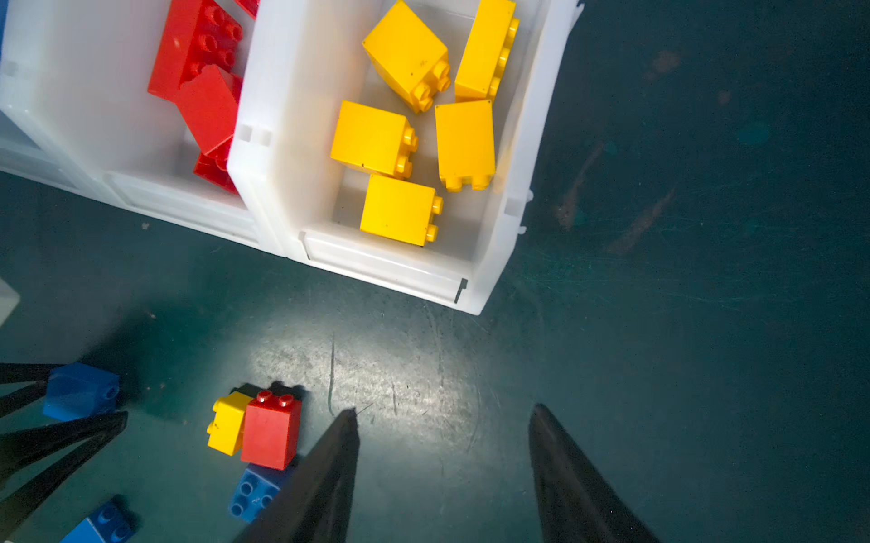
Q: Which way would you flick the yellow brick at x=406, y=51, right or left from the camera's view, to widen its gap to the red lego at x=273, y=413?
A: right
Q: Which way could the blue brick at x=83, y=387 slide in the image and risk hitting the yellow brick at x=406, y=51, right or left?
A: right
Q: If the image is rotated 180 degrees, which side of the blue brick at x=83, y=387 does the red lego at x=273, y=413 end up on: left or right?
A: left
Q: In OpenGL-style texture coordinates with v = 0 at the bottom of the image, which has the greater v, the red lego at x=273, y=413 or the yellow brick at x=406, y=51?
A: the yellow brick
